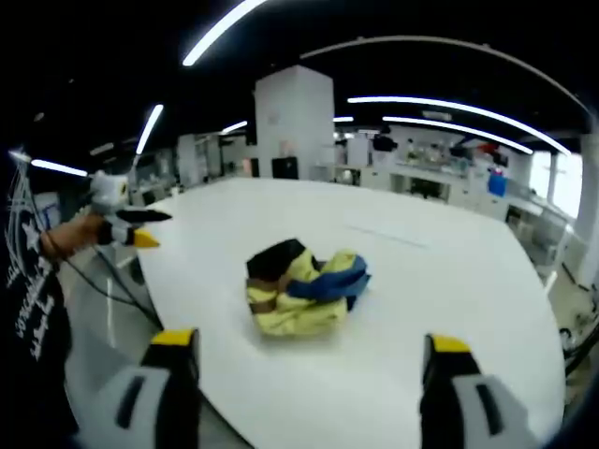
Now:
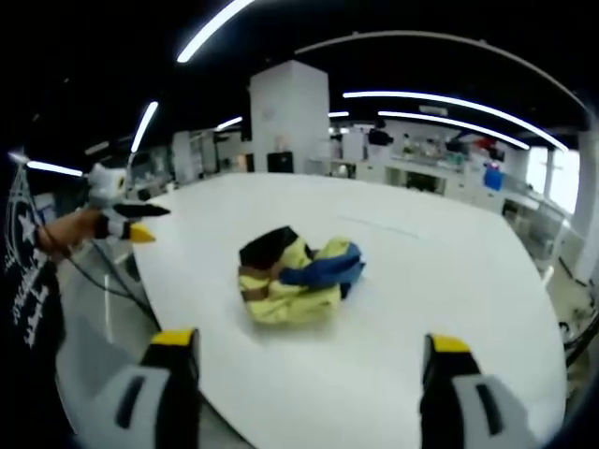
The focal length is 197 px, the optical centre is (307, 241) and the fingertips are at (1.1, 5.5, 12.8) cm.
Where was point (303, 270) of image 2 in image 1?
[311, 284]
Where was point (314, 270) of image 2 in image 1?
[321, 284]
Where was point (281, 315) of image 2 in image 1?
[288, 328]
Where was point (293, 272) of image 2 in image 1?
[300, 285]
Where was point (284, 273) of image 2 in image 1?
[292, 286]
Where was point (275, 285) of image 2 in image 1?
[283, 298]
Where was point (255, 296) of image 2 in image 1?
[262, 308]
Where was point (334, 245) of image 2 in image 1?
[340, 258]
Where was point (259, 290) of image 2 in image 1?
[267, 302]
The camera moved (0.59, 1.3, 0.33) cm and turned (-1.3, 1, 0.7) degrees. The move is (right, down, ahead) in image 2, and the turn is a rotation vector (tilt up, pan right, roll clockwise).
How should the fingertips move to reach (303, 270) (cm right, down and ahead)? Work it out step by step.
In image 1: (311, 284)
Lens distortion: small
Corrected for the turn = (311, 284) rotated by (1.3, -1, -0.7) degrees = (308, 279)
Shift in y = 279 − 270 = 9 px, too small to triangulate
Estimated depth ≈ 27.4 cm
Right of the camera = (x − centre x) × depth / focal length = (303 − 307) × 27.4 / 197 = -0.6 cm
Down from the camera = (y − centre y) × depth / focal length = (270 − 241) × 27.4 / 197 = 4.0 cm
From the fingertips = (right, down, depth) − fingertips = (-0.6, 4.0, 27.4) − (1.1, 5.5, 12.8) = (-1.7, -1.5, 14.6) cm
Would closing now pinch that exact spot? no
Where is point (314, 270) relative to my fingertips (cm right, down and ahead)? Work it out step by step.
In image 1: (321, 284)
Lens distortion: small
Corrected for the turn = (321, 284) rotated by (1.3, -1, -0.7) degrees = (318, 279)
Shift in y = 279 − 270 = 9 px, too small to triangulate
Estimated depth ≈ 26.5 cm
Right of the camera = (x − centre x) × depth / focal length = (314 − 307) × 26.5 / 197 = 0.9 cm
Down from the camera = (y − centre y) × depth / focal length = (270 − 241) × 26.5 / 197 = 3.9 cm
From the fingertips = (right, down, depth) − fingertips = (0.9, 3.9, 26.5) − (1.1, 5.5, 12.8) = (-0.2, -1.6, 13.7) cm
Would closing now pinch that exact spot? no
